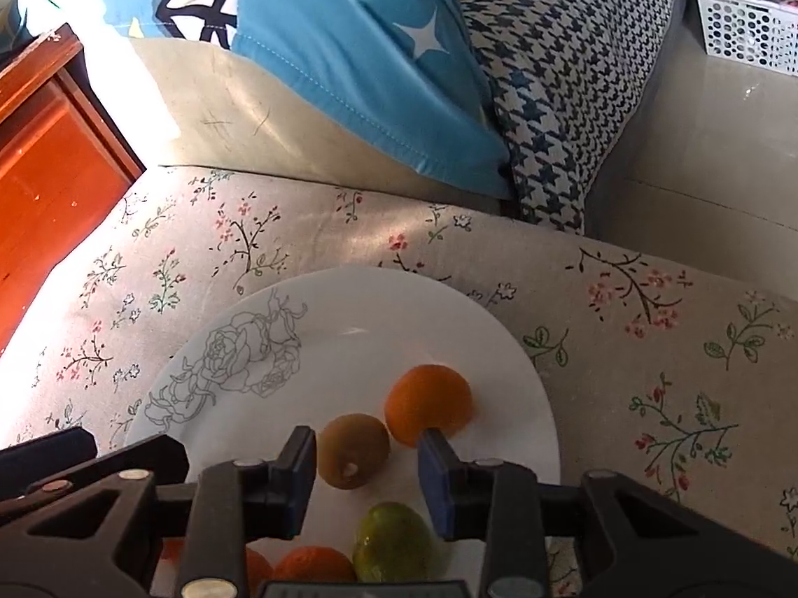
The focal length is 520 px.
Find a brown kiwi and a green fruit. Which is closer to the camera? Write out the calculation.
Brown kiwi: at (353, 450), depth ≈ 18.7 cm
Green fruit: at (394, 543), depth ≈ 15.9 cm
Comparison: 15.9 < 18.7
Closer to the camera: green fruit
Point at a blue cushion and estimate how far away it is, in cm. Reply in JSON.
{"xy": [299, 22], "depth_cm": 21.0}
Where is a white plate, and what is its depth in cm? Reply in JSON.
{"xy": [369, 323], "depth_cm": 23.6}
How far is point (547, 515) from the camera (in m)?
0.086
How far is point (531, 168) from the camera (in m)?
0.307
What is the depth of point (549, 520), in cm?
8.6
